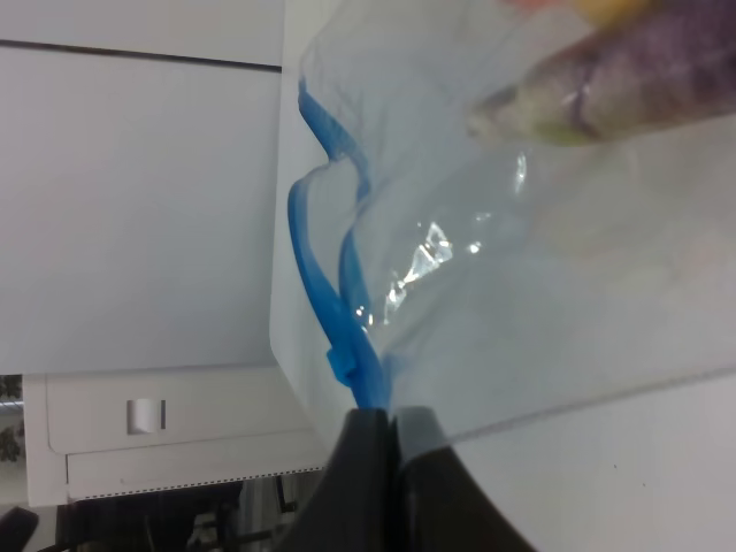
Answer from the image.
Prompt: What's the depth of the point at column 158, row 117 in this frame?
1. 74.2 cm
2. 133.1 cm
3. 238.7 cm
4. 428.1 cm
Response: 1.

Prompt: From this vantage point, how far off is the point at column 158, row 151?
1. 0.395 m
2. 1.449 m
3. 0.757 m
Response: 3.

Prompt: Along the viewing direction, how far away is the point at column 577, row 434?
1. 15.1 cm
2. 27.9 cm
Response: 2.

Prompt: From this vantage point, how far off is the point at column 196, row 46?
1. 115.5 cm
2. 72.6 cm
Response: 2.

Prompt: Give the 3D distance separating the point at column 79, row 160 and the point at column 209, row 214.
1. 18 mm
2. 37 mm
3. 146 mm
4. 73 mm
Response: 3.

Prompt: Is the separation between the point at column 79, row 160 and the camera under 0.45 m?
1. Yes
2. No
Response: 2.

